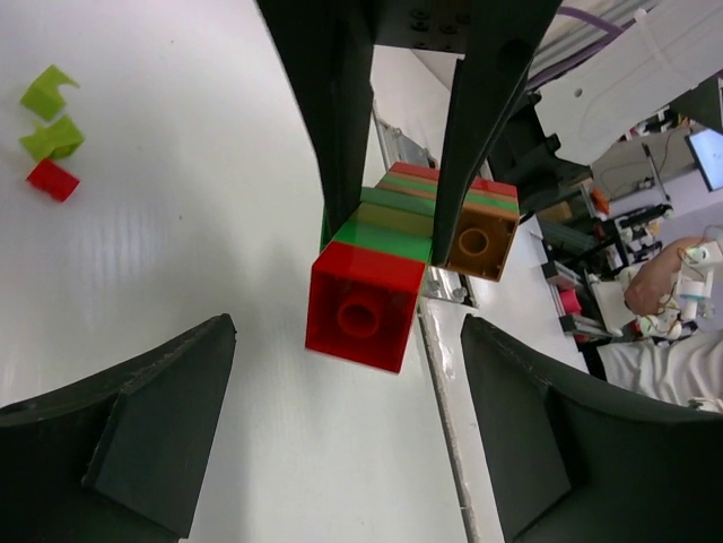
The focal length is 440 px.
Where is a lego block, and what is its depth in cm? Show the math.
Position in the image: (365, 291)
Endpoints: (346, 358), (372, 251)
Size in the image = √((372 - 346)² + (358 - 251)²) = 110 px
Actual size ≈ 3.5 cm
Distance = focal length · actual size / size in the image = 440 · 3.5 / 110 = 14.0 cm
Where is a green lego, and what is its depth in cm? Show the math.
Position in the image: (53, 141)
Endpoints: (31, 154), (72, 123)
Size in the image = √((72 - 31)² + (154 - 123)²) = 51 px
Actual size ≈ 2.2 cm
Distance = focal length · actual size / size in the image = 440 · 2.2 / 51 = 19.0 cm
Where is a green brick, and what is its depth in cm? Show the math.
Position in the image: (363, 234)
Endpoints: (340, 228), (430, 250)
Size in the image = √((430 - 340)² + (250 - 228)²) = 93 px
Actual size ≈ 3.2 cm
Distance = focal length · actual size / size in the image = 440 · 3.2 / 93 = 15.1 cm
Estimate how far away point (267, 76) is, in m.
0.351
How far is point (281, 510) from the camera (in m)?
0.225
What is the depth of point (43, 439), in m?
0.063
